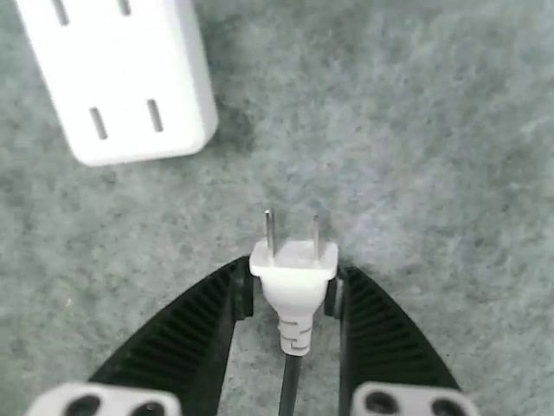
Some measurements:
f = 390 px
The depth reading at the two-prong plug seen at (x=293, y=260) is 111 millimeters.
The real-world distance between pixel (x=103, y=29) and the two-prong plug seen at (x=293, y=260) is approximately 71 millimeters.
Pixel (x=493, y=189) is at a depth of 109 millimeters.
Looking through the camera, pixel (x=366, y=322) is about 97 millimeters away.
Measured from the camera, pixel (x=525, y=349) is 135 millimeters away.
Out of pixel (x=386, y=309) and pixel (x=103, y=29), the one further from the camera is pixel (x=386, y=309).
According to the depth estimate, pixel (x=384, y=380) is 79 millimeters from the camera.
